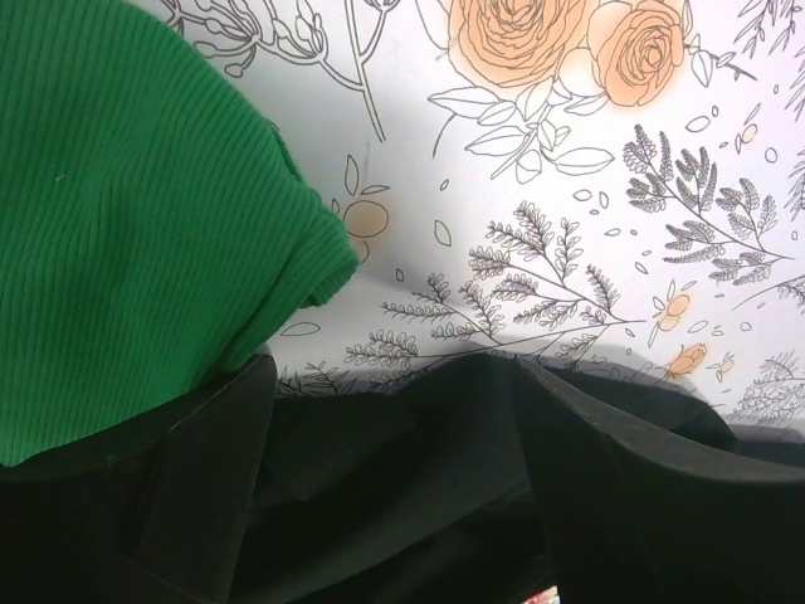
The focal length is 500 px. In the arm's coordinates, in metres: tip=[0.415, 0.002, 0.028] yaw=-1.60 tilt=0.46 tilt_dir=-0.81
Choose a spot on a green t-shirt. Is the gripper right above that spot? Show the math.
Green t-shirt: pixel (166, 235)
Going straight down, the gripper lands at: (375, 343)
Gap right in the picture ~ -0.050 m
Gap up in the picture ~ 0.056 m
Picture right, in the arm's axes = (cos(yaw), sin(yaw)) = (cos(-1.60), sin(-1.60)) = (-0.029, -1.000)
Picture up, in the arm's axes = (-sin(yaw), cos(yaw)) = (1.000, -0.029)
Move = gap right * picture right + gap up * picture up = -0.050 * (-0.029, -1.000) + 0.056 * (1.000, -0.029) = (0.057, 0.048) m
Goal = tip + move = (0.415, 0.002) + (0.057, 0.048) = (0.472, 0.050) m
Length of the move = sqrt(0.057**2 + 0.048**2) = 0.075 m
Lined up (within 0.02 m)? 0.075 >= 0.02, so no
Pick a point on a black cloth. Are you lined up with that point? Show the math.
Black cloth: pixel (400, 497)
Going straight down, the gripper lands at: (375, 343)
Gap right in the picture ~ 0.003 m
Gap up in the picture ~ -0.055 m
Picture right, in the arm's axes = (cos(yaw), sin(yaw)) = (cos(-1.60), sin(-1.60)) = (-0.029, -1.000)
Picture up, in the arm's axes = (-sin(yaw), cos(yaw)) = (1.000, -0.029)
Move = gap right * picture right + gap up * picture up = 0.003 * (-0.029, -1.000) + (-0.055) * (1.000, -0.029) = (-0.055, -0.001) m
Goal = tip + move = (0.415, 0.002) + (-0.055, -0.001) = (0.360, 0.001) m
Length of the move = sqrt((-0.055)**2 + (-0.001)**2) = 0.055 m
Lined up (within 0.02 m)? 0.055 >= 0.02, so no
